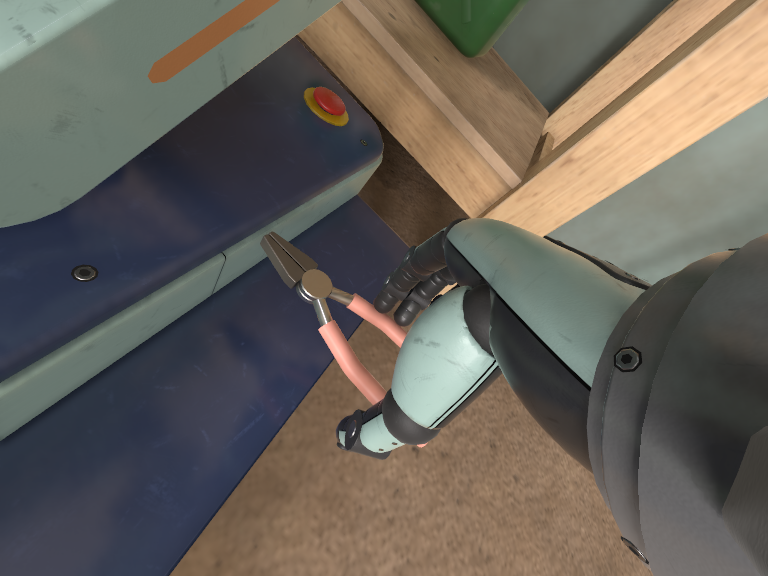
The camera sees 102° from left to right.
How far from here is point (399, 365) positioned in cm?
10.3

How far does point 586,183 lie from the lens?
1.140 feet

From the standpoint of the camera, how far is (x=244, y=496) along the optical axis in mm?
292

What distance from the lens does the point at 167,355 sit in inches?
7.63

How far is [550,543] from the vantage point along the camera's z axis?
18.46 inches

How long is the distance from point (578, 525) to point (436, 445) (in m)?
0.32

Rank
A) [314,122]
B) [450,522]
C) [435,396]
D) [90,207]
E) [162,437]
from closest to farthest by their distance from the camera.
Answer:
1. [435,396]
2. [90,207]
3. [162,437]
4. [314,122]
5. [450,522]

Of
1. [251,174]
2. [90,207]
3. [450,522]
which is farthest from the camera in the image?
[450,522]

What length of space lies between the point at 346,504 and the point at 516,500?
0.29m

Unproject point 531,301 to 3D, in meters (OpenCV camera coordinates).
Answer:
(0.033, 0.003, 0.071)

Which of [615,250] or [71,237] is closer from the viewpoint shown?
[71,237]

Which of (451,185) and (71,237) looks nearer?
(71,237)

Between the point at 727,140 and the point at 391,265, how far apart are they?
0.86m

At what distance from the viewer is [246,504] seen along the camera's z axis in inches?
11.42

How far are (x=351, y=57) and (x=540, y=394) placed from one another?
1.544 feet

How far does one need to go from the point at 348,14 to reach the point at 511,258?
0.44 metres

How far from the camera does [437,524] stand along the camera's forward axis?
1.260ft

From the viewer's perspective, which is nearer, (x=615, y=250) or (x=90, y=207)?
(x=90, y=207)

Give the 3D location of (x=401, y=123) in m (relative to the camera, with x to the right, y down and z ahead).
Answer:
(0.024, -0.222, 0.422)

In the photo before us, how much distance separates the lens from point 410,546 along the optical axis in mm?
354

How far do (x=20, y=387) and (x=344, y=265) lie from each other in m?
0.23

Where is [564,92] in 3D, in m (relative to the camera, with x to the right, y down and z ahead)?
(0.435, -0.471, 0.754)

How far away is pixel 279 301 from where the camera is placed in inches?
9.99
